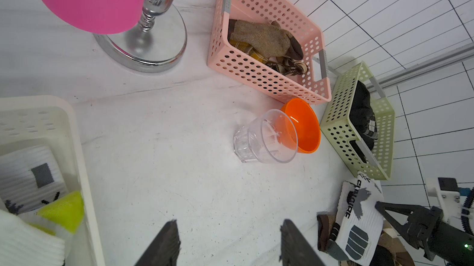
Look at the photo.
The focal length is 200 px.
Question: gripper needs to line up with the white basket at (13, 123) — move left or right?
Answer: left

Question: Considering only the image's vertical axis, to reach the white sock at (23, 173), which way does the white basket at (13, 123) need to move?
Answer: down

Question: The orange bowl at (297, 109) is the destination. Which way should the white basket at (13, 123) be pushed: left or right?
Answer: right

Question: The orange bowl at (297, 109) stays where it is. Does the white sock need to be moved left or right to reach it?
Answer: right

Question: If someone dragged the orange bowl at (297, 109) to the white basket at (13, 123), would that drag bring the object closer to the camera or farther from it?
Answer: closer

Question: Down or up in the picture: which way must the white sock go to end up at the orange bowl at (297, 109)?
Answer: up

Question: Is the orange bowl at (297, 109) at a smaller or larger distance from the camera than the white sock? Say closer or farther.
Answer: farther

